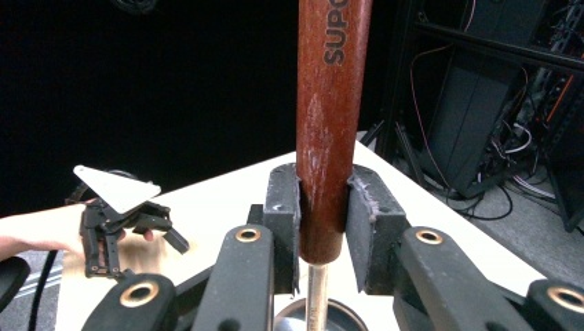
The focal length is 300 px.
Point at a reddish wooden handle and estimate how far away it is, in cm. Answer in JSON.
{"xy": [334, 26], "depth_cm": 7.1}
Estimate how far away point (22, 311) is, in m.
1.102
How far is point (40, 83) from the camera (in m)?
0.904
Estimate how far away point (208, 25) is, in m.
1.017
